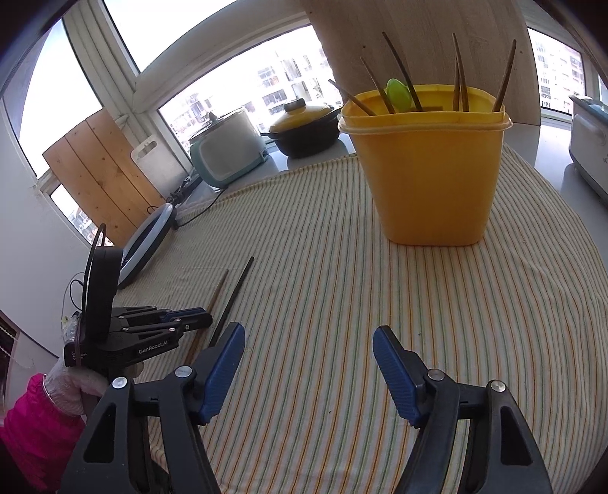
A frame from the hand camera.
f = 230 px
- front-most of pixel (435,301), pixel (324,80): pixel (435,301)
- front-most of pixel (439,255), pixel (433,163): pixel (433,163)
- front-most of pixel (152,386), pixel (339,365): pixel (152,386)
- pixel (154,315) camera range: 231 mm
- true distance pixel (339,365) to pixel (154,315): 215 mm
- pixel (324,80) to pixel (433,163) straight line: 552 mm
